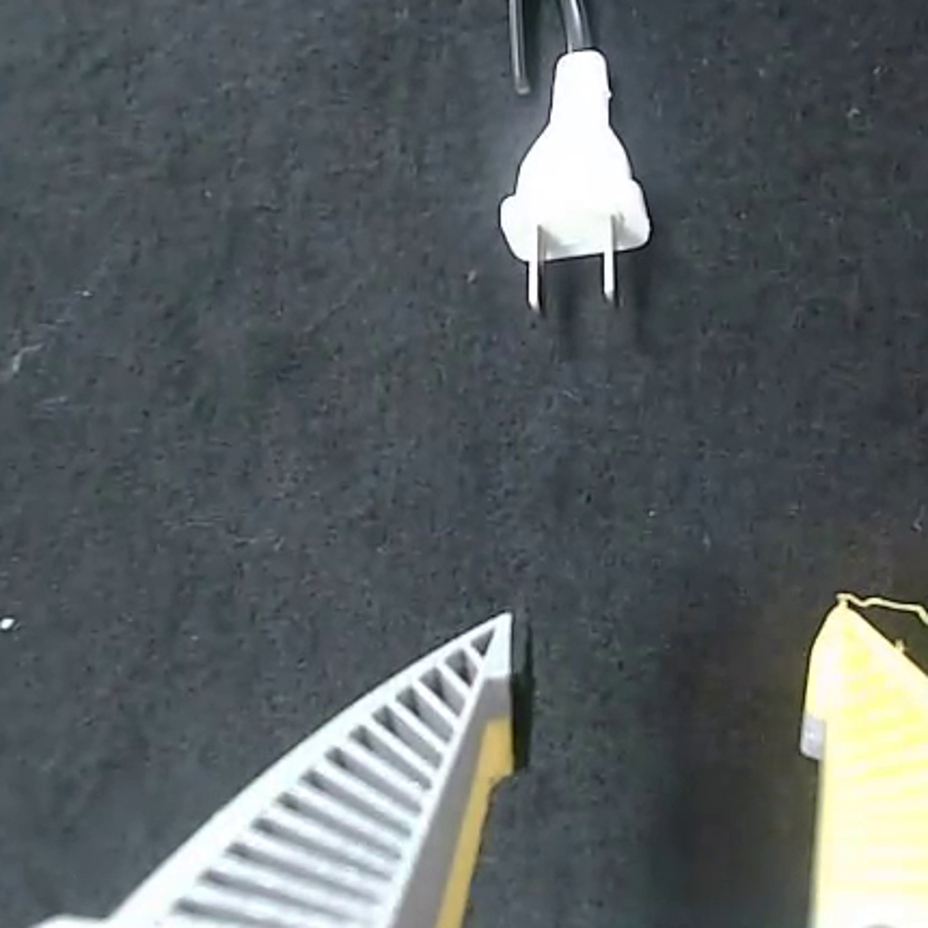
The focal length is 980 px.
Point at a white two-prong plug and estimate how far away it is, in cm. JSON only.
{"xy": [575, 195], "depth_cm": 16.3}
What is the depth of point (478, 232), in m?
0.176
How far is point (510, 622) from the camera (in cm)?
12.6
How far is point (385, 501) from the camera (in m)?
0.166
